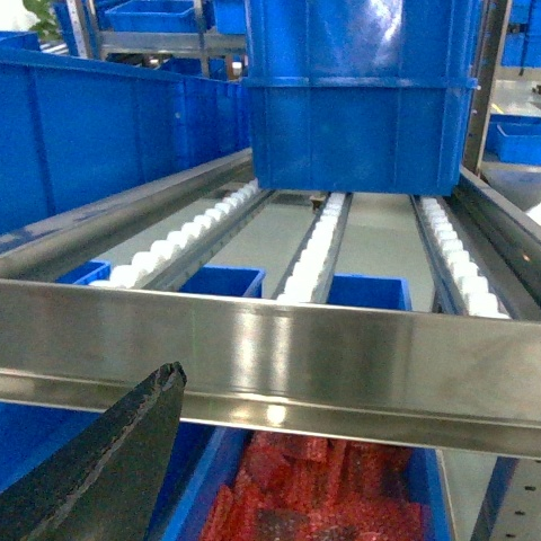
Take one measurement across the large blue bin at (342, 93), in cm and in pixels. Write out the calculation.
True size ≈ 32.5 cm
Edge pixels: (249, 91), (470, 98)
Size in pixels = sqrt((470 - 249)^2 + (98 - 91)^2) = 221 px
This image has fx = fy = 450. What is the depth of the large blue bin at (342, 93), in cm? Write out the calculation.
Depth = focal length * true size / size in pixels = 450 * 32.5 / 221 = 66.2 cm
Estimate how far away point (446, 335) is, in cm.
26.3
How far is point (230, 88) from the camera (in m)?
0.94
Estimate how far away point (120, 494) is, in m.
0.07
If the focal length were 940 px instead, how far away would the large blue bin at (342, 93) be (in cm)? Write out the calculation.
Depth = focal length * true size / size in pixels = 940 * 32.5 / 221 = 138.2 cm
